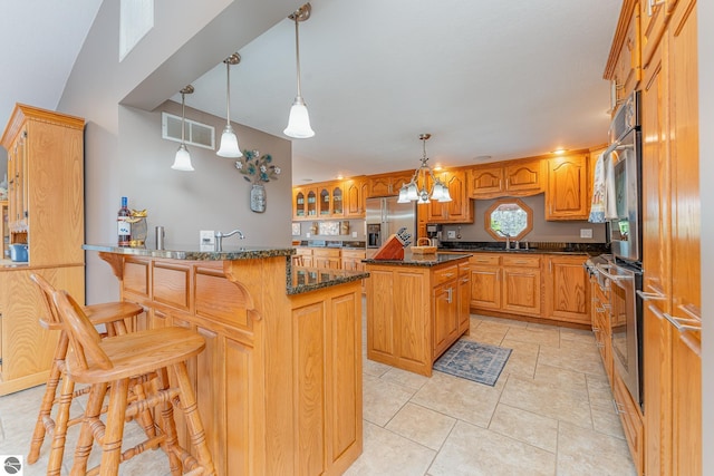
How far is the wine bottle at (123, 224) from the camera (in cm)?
186.6
